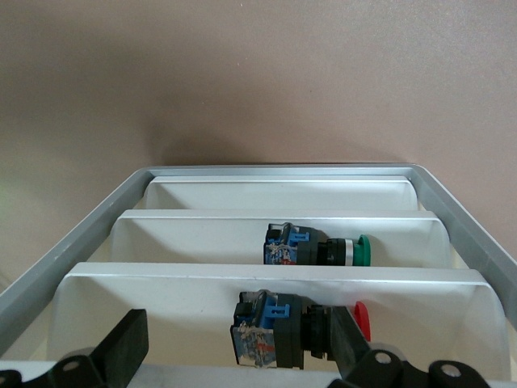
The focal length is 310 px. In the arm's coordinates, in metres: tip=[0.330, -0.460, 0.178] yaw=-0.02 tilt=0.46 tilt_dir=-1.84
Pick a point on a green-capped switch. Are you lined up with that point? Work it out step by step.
Green-capped switch: at (315, 246)
Spot straight below the gripper: (241, 316)
Gap right in the picture: about 0.041 m
Gap up in the picture: about -0.010 m, after correcting for the viewing angle (in raw pixels, the point is above the landing spot)
Picture right, in the arm's axes = (cos(yaw), sin(yaw)) = (cos(-0.02), sin(-0.02)) = (1.000, -0.020)
Picture up, in the arm's axes = (-sin(yaw), cos(yaw)) = (0.020, 1.000)
Move = gap right * picture right + gap up * picture up = 0.041 * (1.000, -0.020) + (-0.010) * (0.020, 1.000) = (0.041, -0.011) m
New position = tip + move = (0.330, -0.460) + (0.041, -0.011) = (0.371, -0.471) m
Length of the move = sqrt(0.041^2 + (-0.011)^2) = 0.042 m
Lined up (within 0.02 m)? 0.042 >= 0.02, so no
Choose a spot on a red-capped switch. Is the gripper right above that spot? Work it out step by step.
Red-capped switch: at (279, 330)
Spot straight below the gripper: (241, 316)
Gap right in the picture: about 0.019 m
Gap up in the picture: about -0.015 m
Picture right, in the arm's axes = (cos(yaw), sin(yaw)) = (cos(-0.02), sin(-0.02)) = (1.000, -0.020)
Picture up, in the arm's axes = (-sin(yaw), cos(yaw)) = (0.020, 1.000)
Move = gap right * picture right + gap up * picture up = 0.019 * (1.000, -0.020) + (-0.015) * (0.020, 1.000) = (0.019, -0.015) m
New position = tip + move = (0.330, -0.460) + (0.019, -0.015) = (0.349, -0.475) m
Length of the move = sqrt(0.019^2 + (-0.015)^2) = 0.024 m
Lined up (within 0.02 m)? 0.024 >= 0.02, so no
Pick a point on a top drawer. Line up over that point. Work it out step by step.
Top drawer: at (161, 299)
Spot straight below the gripper: (241, 316)
Gap right in the picture: about -0.057 m
Gap up in the picture: about -0.020 m, after correcting for the viewing angle (in raw pixels, the point is above the landing spot)
Picture right, in the arm's axes = (cos(yaw), sin(yaw)) = (cos(-0.02), sin(-0.02)) = (1.000, -0.020)
Picture up, in the arm's axes = (-sin(yaw), cos(yaw)) = (0.020, 1.000)
Move = gap right * picture right + gap up * picture up = -0.057 * (1.000, -0.020) + (-0.020) * (0.020, 1.000) = (-0.057, -0.019) m
New position = tip + move = (0.330, -0.460) + (-0.057, -0.019) = (0.273, -0.479) m
Length of the move = sqrt((-0.057)^2 + (-0.019)^2) = 0.060 m
Lined up already (within 0.02 m)? 0.060 >= 0.02, so no
